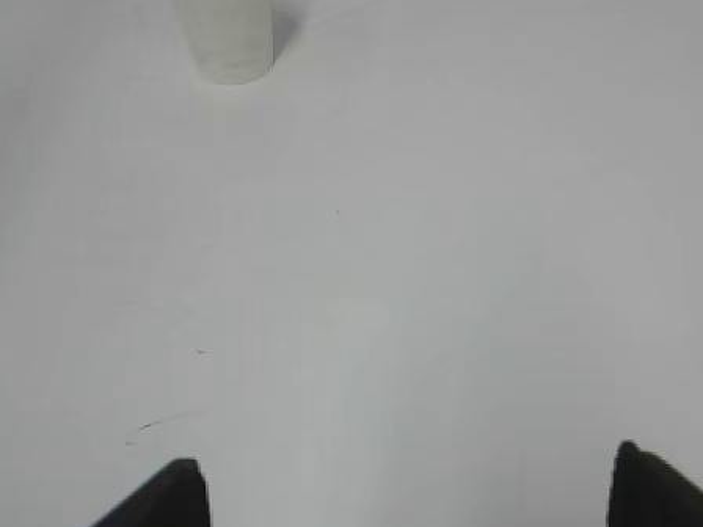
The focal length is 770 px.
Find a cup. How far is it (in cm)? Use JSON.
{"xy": [229, 36], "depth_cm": 47.8}
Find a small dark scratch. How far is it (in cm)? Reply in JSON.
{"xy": [163, 422], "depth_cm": 35.3}
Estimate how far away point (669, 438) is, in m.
0.35
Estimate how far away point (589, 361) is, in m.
0.38
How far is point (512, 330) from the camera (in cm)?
38.9
